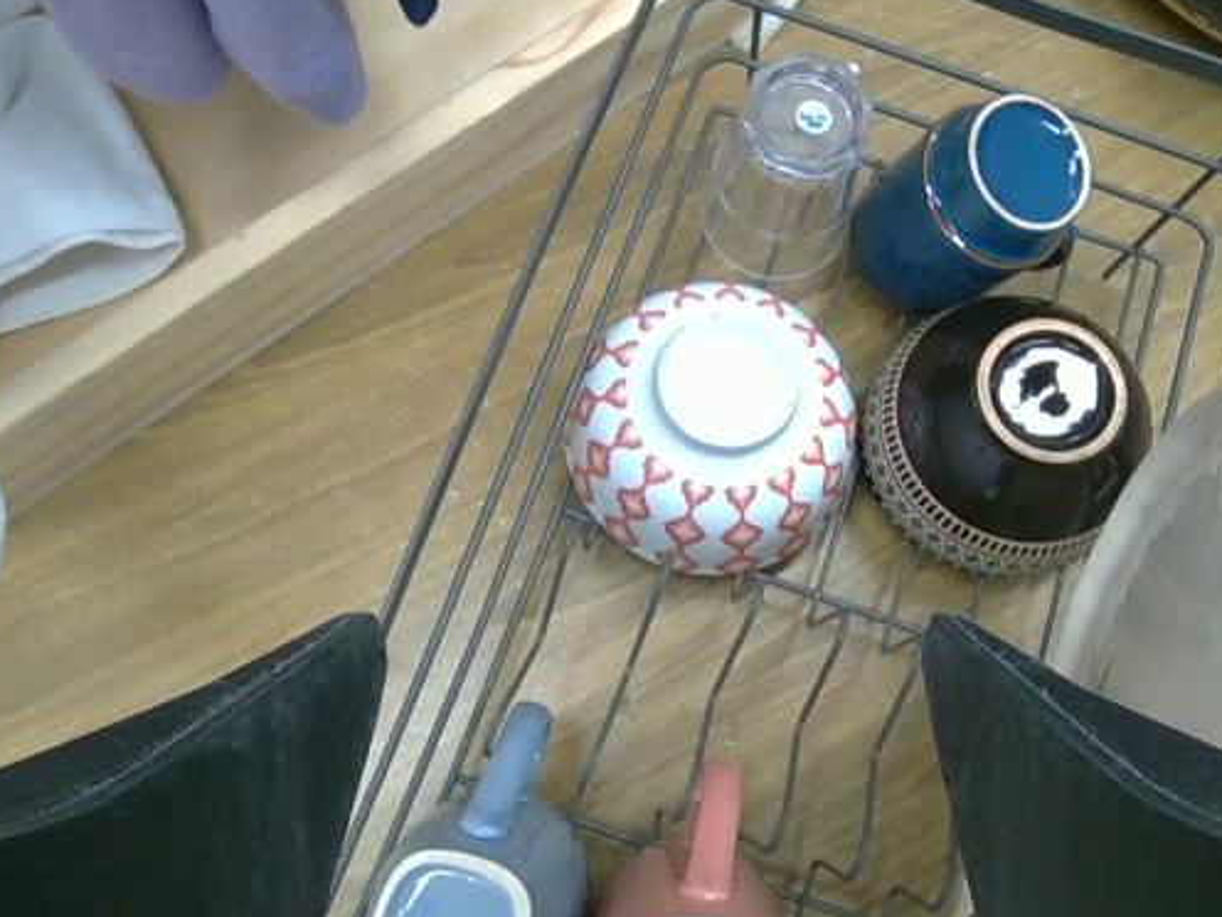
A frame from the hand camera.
Operator: The dark bowl at pixel 1006,412 to the red-and-white patterned bowl at pixel 710,430, how far?
Robot: Approximately 10.2 centimetres
Operator: What is the depth value of the red-and-white patterned bowl at pixel 710,430?
Robot: Approximately 32.8 centimetres
Operator: Tell me if the dark bowl at pixel 1006,412 would slide into a 21 centimetres opening without touching the sides. Yes or no?
Robot: Yes
Operator: Width of the red-and-white patterned bowl at pixel 710,430 please.
Robot: Approximately 10.4 centimetres
Operator: Find the depth of the grey mug.
Robot: Approximately 26.3 centimetres
